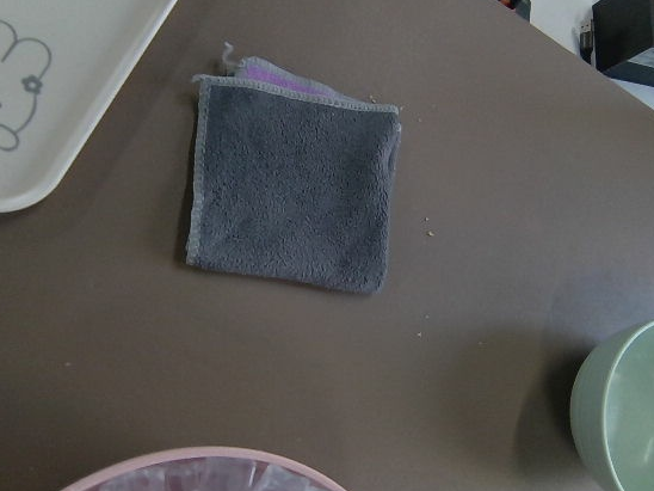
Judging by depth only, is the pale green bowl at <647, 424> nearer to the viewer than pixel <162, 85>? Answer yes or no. No
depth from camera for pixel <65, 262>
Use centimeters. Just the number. 29.4
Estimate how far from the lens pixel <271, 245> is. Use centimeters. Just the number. 32.1
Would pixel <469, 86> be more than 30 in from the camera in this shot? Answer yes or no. No
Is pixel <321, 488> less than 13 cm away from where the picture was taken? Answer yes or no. No
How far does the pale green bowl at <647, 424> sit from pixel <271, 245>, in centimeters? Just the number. 30.8
